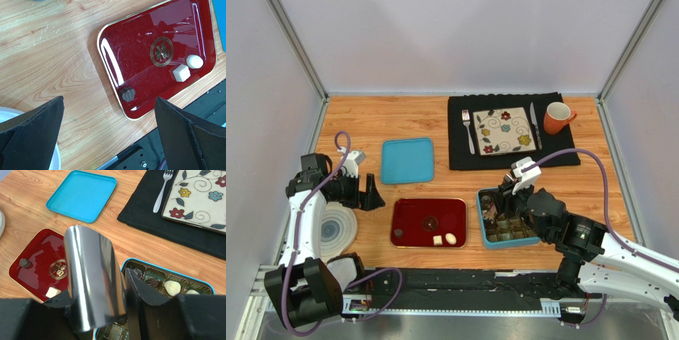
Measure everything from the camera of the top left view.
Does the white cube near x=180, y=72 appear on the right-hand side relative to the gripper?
Yes.
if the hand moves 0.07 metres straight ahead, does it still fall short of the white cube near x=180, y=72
Yes.
